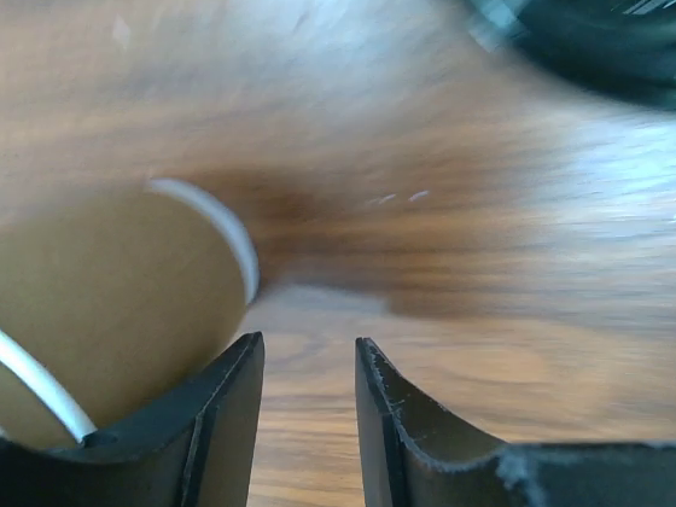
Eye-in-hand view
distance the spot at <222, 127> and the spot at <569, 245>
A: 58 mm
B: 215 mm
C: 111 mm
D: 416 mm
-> C
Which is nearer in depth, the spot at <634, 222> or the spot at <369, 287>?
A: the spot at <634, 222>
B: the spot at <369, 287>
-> A
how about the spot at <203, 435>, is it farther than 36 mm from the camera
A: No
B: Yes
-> B
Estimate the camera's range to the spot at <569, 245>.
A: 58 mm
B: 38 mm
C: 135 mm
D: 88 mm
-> C
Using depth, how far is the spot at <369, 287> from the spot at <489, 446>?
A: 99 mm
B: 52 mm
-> A
